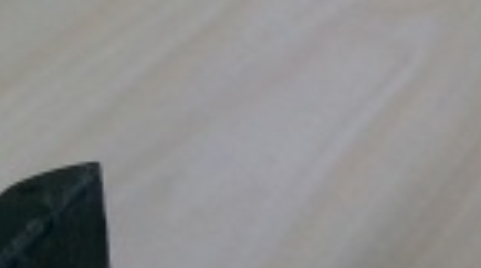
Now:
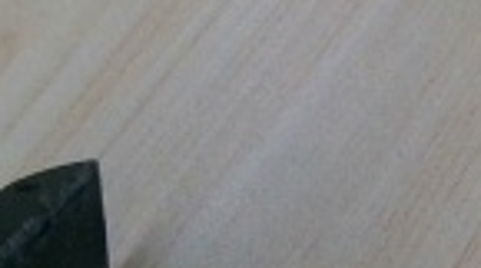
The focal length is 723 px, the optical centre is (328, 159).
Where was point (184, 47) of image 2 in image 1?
out of view
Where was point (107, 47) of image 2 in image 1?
out of view
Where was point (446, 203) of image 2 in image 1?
out of view
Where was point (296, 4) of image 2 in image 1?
out of view
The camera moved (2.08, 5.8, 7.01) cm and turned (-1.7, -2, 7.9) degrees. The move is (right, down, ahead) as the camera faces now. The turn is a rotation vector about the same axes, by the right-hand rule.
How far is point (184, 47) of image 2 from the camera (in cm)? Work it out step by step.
Match in image 1: out of view, so can't triangulate
Depth ~ 12.7 cm
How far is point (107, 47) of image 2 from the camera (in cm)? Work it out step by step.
Match in image 1: out of view, so can't triangulate
Depth ~ 12.7 cm
